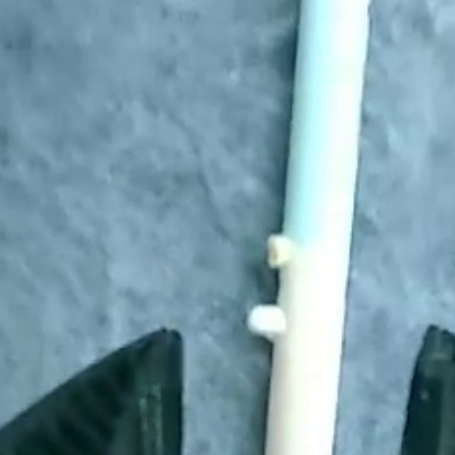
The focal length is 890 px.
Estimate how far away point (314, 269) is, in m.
0.157
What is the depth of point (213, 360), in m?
0.165
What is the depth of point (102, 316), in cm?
16.4
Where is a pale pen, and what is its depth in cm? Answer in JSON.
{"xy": [312, 169], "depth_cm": 15.6}
